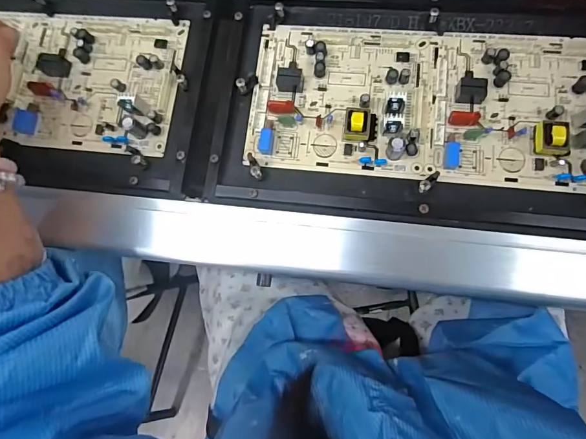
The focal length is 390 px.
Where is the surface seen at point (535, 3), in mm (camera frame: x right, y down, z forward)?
(203, -180, 302)

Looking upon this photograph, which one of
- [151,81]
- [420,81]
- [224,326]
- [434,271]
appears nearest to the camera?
[420,81]

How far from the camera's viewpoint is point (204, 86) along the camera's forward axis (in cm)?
32.7

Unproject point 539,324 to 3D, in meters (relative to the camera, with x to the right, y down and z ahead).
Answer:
(0.293, 0.123, 0.460)

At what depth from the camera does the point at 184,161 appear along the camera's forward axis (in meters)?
0.320

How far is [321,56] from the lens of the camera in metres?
0.313

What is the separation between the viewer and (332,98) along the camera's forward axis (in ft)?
1.045

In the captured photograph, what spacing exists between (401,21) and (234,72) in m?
0.151

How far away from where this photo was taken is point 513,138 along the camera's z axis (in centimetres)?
29.3

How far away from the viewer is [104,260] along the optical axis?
603mm

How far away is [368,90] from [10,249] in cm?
28.5

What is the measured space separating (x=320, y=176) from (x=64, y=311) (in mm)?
204

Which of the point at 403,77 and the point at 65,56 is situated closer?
the point at 403,77

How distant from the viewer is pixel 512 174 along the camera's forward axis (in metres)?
0.290

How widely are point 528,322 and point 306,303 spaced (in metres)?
0.260

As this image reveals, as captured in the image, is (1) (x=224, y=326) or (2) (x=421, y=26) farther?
(1) (x=224, y=326)

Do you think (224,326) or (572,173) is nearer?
(572,173)

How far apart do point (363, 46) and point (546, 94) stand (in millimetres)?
151

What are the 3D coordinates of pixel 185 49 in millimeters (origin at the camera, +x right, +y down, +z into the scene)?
(-97, -154, 345)

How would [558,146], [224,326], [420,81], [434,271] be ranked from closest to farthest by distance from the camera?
[558,146] < [420,81] < [224,326] < [434,271]

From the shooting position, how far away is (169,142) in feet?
1.093

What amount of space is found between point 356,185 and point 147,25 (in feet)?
0.790

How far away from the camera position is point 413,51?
31.3 cm
